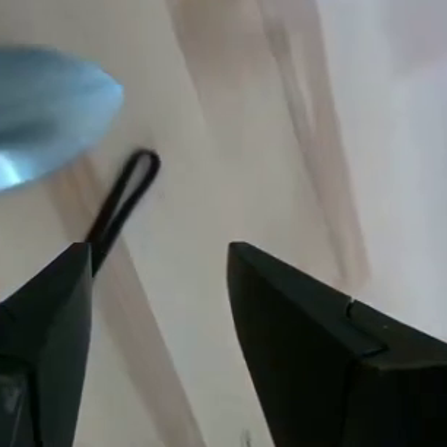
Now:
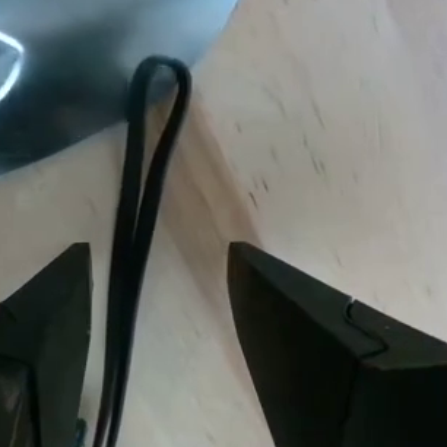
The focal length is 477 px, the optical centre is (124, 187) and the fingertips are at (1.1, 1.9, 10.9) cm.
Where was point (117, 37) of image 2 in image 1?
[49, 115]
